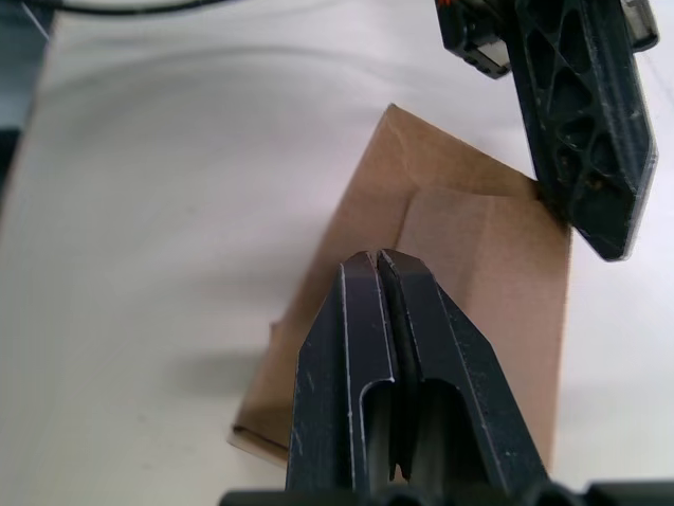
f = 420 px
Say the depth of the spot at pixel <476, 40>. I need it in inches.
5 in

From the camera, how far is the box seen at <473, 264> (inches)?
4 in

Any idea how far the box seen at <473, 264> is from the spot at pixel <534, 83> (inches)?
2 in

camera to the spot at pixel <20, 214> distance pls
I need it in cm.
16 cm

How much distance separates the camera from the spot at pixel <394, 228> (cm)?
11 cm

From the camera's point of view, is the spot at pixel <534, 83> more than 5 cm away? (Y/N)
Y

